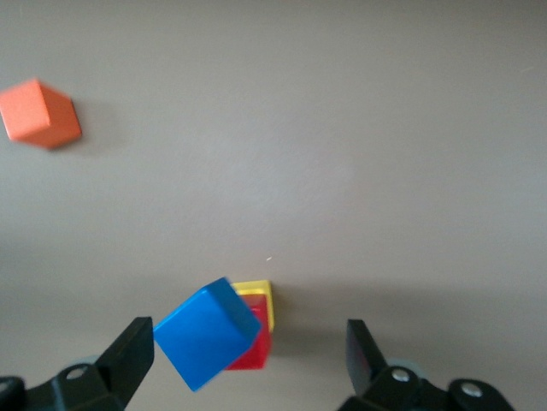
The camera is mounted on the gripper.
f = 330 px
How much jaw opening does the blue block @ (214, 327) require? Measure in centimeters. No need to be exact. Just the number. 6
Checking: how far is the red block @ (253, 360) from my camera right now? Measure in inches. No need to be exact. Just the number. 10
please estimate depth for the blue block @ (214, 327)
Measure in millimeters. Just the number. 212
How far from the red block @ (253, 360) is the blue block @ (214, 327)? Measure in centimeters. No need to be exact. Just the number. 5
